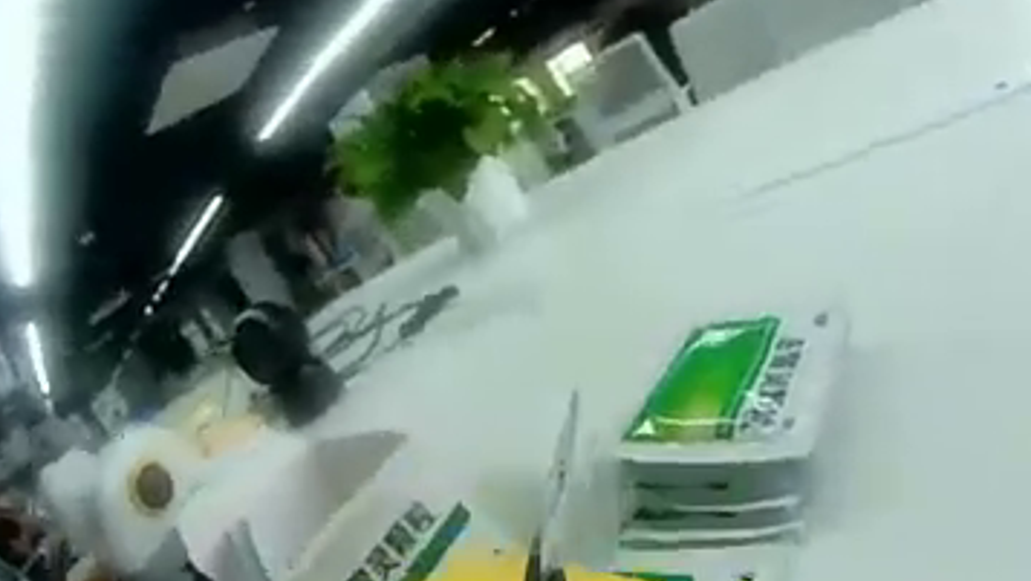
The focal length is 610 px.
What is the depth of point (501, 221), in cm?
95.2
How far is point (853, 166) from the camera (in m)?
0.380
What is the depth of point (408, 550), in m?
0.164
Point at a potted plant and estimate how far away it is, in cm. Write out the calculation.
Position in the image: (420, 145)
Edges: (382, 218), (532, 91)
Size in pixels = √((532 - 382)² + (218 - 91)²) = 197 px
Actual size ≈ 30.4 cm
Distance from the camera = focal length × actual size / size in pixels = 610 × 30.4 / 197 = 94.1 cm
